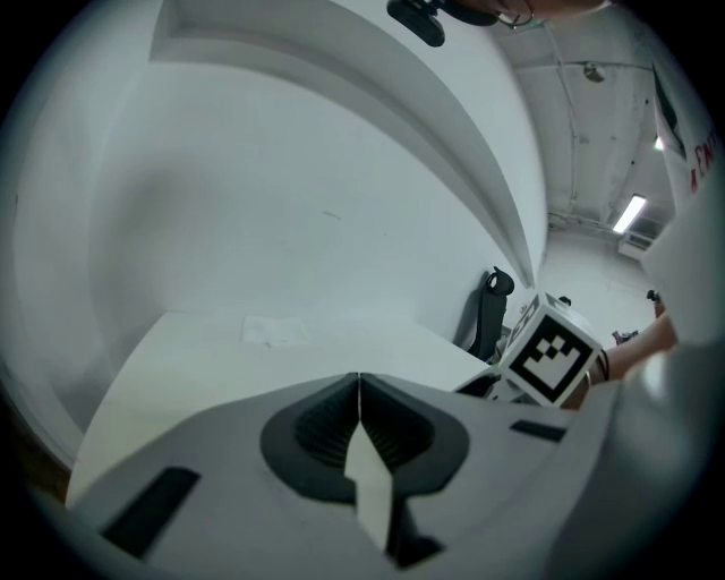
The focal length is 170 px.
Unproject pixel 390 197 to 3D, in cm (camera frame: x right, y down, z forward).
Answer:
(8.1, -26.9, 45.5)

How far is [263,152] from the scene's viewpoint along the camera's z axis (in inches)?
10.31

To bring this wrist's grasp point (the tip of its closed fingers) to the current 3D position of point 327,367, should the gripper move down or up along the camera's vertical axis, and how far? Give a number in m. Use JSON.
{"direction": "down", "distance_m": 0.084}

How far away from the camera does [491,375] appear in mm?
177

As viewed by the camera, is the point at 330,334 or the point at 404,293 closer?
the point at 330,334

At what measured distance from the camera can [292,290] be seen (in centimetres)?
38.7

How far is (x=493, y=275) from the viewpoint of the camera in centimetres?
98.9

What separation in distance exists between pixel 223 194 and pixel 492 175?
0.941 metres

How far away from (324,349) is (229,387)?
0.186 metres

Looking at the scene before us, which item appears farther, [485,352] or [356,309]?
[485,352]

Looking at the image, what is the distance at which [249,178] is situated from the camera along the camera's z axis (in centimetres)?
26.8

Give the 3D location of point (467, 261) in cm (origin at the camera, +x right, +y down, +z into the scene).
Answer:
(55.7, -15.5, 81.8)

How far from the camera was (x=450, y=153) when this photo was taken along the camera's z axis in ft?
1.745

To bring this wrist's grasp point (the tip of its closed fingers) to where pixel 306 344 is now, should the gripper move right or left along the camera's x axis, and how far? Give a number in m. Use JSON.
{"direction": "left", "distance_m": 0.120}

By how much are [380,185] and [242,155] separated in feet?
1.113

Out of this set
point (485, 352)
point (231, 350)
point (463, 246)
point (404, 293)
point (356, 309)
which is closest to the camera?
point (231, 350)

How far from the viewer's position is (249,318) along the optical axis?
339 mm

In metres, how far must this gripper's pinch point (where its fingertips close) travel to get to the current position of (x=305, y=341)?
0.263

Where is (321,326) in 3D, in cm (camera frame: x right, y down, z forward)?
(-10.2, 9.1, 41.2)

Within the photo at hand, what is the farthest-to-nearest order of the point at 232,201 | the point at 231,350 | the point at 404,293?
the point at 404,293 > the point at 232,201 > the point at 231,350

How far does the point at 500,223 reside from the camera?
0.978 m

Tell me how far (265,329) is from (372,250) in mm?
336

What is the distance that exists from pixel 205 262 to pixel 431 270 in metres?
0.704

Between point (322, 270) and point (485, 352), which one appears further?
point (485, 352)

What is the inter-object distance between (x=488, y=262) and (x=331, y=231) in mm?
1134

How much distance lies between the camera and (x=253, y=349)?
261mm

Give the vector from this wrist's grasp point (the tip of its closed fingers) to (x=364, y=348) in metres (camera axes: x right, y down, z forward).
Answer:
(-0.004, 0.080, 0.270)
